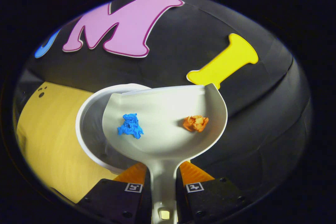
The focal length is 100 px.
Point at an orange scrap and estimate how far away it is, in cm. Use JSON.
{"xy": [195, 123], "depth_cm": 15.3}
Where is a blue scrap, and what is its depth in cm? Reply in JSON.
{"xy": [130, 125], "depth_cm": 16.4}
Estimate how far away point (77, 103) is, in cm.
34.3
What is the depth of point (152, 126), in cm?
16.8
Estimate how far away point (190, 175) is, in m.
0.09
